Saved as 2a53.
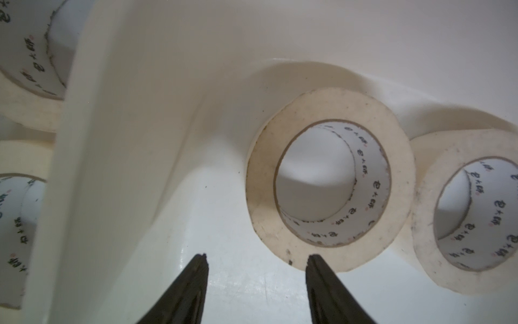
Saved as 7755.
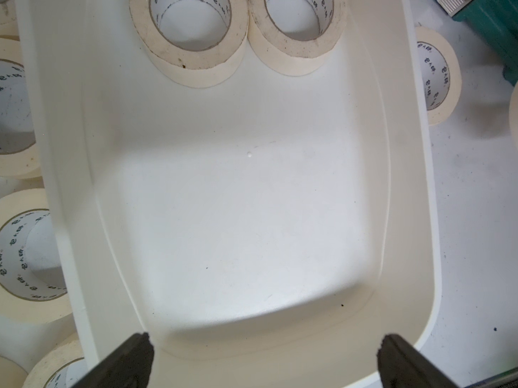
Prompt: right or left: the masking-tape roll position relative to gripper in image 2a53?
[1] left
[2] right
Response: [2]

